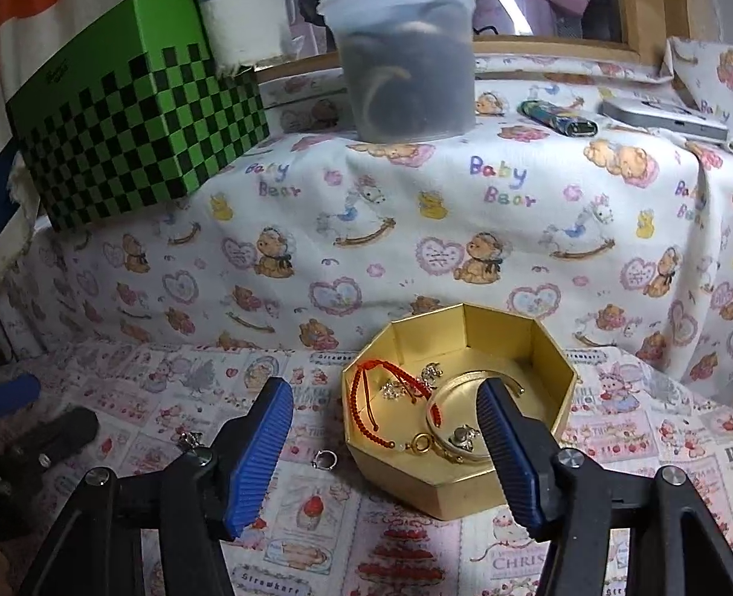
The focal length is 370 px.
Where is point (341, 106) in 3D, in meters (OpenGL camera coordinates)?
(-0.021, 0.153, -0.269)

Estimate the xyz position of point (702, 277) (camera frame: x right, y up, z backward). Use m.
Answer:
(0.209, 0.011, -0.161)

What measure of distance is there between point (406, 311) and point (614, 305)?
0.142 metres

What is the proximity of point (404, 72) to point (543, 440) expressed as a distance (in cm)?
18.2

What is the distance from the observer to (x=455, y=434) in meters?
0.181

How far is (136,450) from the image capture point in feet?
0.696

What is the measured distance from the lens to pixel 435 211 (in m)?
0.197

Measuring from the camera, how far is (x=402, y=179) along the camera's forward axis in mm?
189

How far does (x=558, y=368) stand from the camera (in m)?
0.177

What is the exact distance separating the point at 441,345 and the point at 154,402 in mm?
223

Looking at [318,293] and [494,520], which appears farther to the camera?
[318,293]

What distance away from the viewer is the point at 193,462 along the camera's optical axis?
0.073 metres

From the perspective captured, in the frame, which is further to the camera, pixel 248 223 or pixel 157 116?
pixel 248 223

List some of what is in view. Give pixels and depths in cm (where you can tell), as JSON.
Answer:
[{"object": "gold bangle", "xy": [448, 385]}, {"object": "gold octagonal box", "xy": [558, 397]}, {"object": "red cord bracelet", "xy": [371, 404]}, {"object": "lighter", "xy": [558, 115], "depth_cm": 18.1}, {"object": "green checkered box", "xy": [143, 122], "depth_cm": 16.7}, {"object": "lidded plastic tub", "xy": [406, 54], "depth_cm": 16.4}]

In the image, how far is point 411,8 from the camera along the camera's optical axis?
5.72 inches

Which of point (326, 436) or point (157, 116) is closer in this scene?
point (157, 116)

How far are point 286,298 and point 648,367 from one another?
26.3cm

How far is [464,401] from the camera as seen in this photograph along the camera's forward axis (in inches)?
8.29
